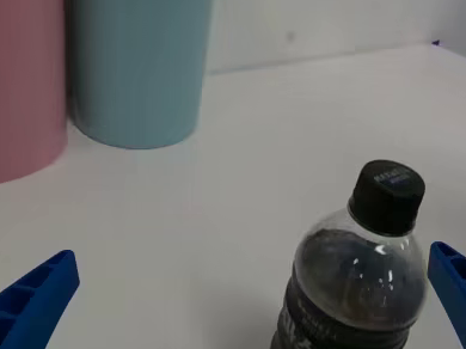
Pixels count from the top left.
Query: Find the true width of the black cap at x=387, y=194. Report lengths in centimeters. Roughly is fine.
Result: 3 cm
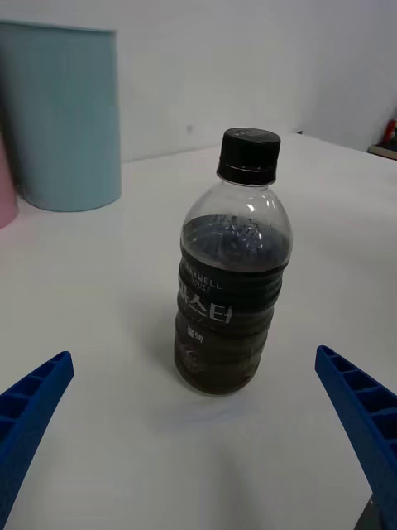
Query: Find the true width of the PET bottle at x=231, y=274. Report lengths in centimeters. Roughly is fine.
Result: 6 cm
